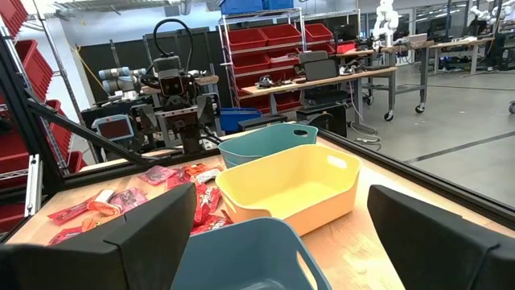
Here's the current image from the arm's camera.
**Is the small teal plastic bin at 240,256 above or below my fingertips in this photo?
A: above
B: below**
B

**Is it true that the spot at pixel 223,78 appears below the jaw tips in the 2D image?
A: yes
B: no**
B

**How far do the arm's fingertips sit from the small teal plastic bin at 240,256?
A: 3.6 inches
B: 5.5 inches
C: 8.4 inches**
B

